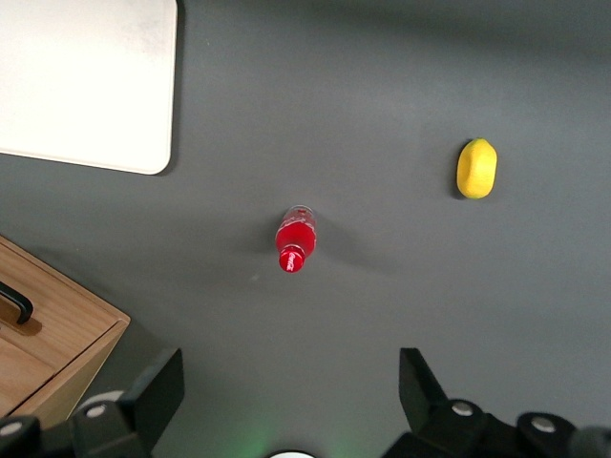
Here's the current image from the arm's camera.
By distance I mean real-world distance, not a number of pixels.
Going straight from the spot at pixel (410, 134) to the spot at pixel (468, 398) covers 0.489 m.
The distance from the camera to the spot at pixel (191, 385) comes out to 0.672 m.
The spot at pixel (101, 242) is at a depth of 0.606 m.
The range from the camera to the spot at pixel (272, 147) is 0.563 m.
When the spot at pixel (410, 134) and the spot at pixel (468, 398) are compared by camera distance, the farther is the spot at pixel (468, 398).
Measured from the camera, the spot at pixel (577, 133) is 0.550 m away.
